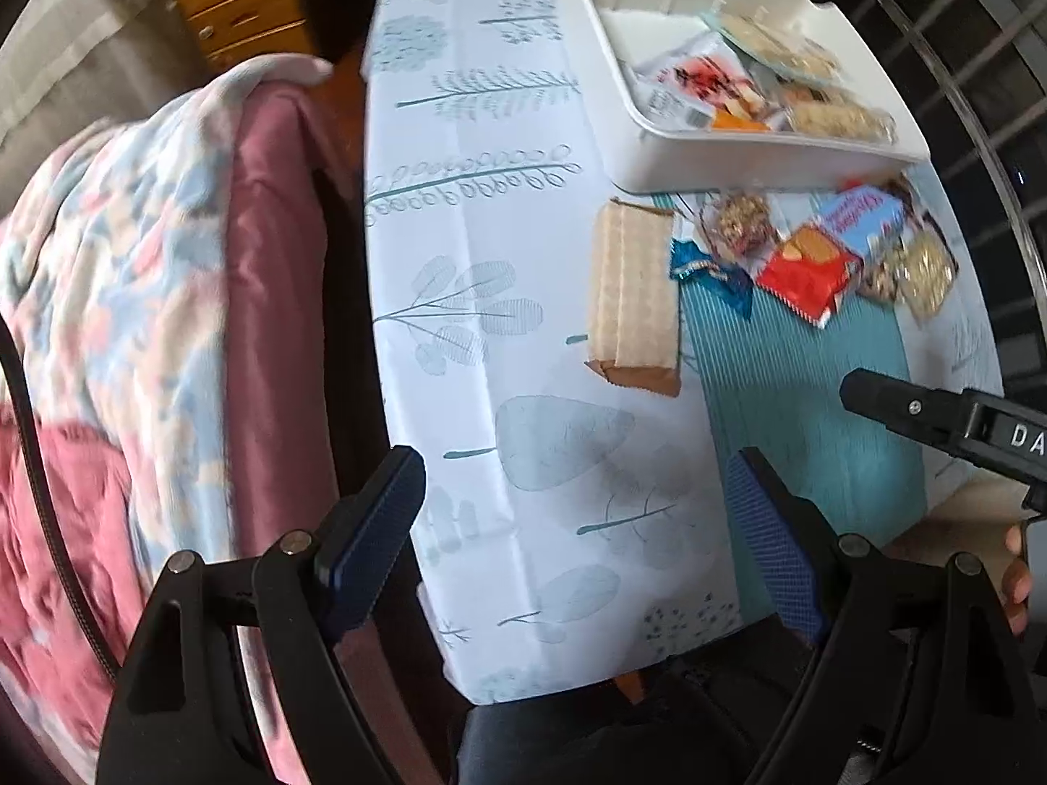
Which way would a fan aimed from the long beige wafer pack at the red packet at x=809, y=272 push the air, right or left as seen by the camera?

right

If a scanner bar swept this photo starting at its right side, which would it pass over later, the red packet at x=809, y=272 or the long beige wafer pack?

the long beige wafer pack

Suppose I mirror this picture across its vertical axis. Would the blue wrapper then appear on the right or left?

left

